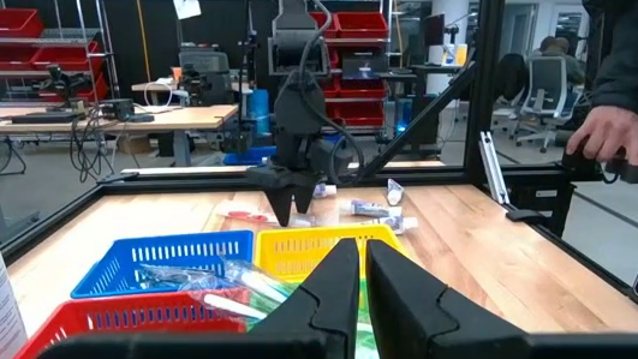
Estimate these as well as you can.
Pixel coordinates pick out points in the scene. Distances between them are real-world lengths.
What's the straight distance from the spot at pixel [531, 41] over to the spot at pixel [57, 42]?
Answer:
4.38 m.
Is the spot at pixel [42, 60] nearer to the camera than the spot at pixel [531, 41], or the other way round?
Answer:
The spot at pixel [42, 60].
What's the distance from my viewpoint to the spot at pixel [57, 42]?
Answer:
3.29 m.
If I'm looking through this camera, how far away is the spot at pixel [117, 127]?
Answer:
2.07 m.
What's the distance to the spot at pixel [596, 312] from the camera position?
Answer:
0.38 m.
